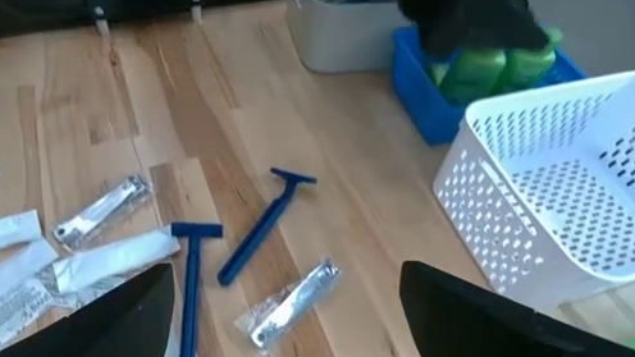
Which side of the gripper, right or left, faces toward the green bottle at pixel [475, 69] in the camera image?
right
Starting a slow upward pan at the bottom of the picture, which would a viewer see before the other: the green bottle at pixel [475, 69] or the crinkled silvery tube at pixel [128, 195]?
the crinkled silvery tube
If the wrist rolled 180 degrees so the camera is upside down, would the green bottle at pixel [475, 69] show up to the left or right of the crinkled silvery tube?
left
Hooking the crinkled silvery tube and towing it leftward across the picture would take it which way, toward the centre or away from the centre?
away from the centre
